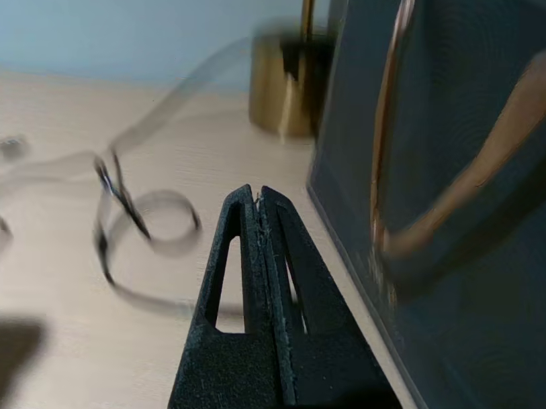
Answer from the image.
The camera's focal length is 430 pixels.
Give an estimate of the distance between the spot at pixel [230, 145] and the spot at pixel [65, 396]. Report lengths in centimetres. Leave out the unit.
31.9
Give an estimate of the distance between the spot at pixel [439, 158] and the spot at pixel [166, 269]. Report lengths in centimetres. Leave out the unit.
22.6
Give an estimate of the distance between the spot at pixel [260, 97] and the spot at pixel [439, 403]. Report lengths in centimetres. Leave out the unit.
36.9
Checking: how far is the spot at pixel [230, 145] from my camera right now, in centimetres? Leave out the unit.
50.8
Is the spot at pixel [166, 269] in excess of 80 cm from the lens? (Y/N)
N
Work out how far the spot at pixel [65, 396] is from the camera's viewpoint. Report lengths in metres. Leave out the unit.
0.272
